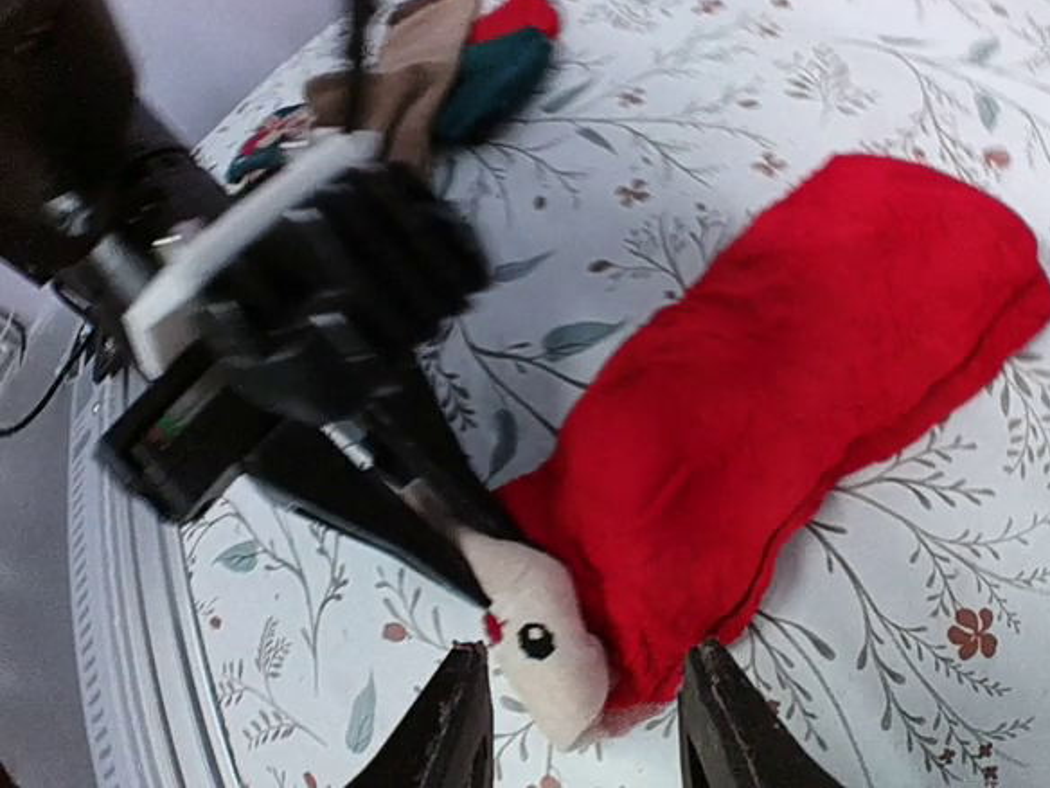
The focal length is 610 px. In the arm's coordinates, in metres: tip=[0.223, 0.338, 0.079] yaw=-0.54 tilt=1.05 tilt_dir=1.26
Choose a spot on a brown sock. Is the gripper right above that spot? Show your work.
Brown sock: pixel (425, 42)
Spot straight below the gripper: (671, 673)
Offset right in the image ≈ -0.122 m
Offset up in the image ≈ 0.362 m
Image right, in the arm's axes = (cos(yaw), sin(yaw)) = (cos(-0.54), sin(-0.54)) = (0.858, -0.514)
Image up, in the arm's axes = (-sin(yaw), cos(yaw)) = (0.514, 0.858)
Move = offset right * image right + offset up * image up = -0.122 * (0.858, -0.514) + 0.362 * (0.514, 0.858) = (0.081, 0.373) m
Goal = tip + move = (0.223, 0.338) + (0.081, 0.373) = (0.304, 0.711) m
Distance to move = sqrt(0.081^2 + 0.373^2) = 0.382 m
Lined up (within 0.02 m)? 0.382 >= 0.02, so no
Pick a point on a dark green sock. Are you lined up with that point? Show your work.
Dark green sock: pixel (500, 72)
Spot straight below the gripper: (671, 673)
Offset right in the image ≈ -0.059 m
Offset up in the image ≈ 0.275 m
Image right, in the arm's axes = (cos(yaw), sin(yaw)) = (cos(-0.54), sin(-0.54)) = (0.858, -0.514)
Image up, in the arm's axes = (-sin(yaw), cos(yaw)) = (0.514, 0.858)
Move = offset right * image right + offset up * image up = -0.059 * (0.858, -0.514) + 0.275 * (0.514, 0.858) = (0.091, 0.266) m
Goal = tip + move = (0.223, 0.338) + (0.091, 0.266) = (0.314, 0.604) m
Distance to move = sqrt(0.091^2 + 0.266^2) = 0.281 m
Lined up (within 0.02 m)? 0.281 >= 0.02, so no
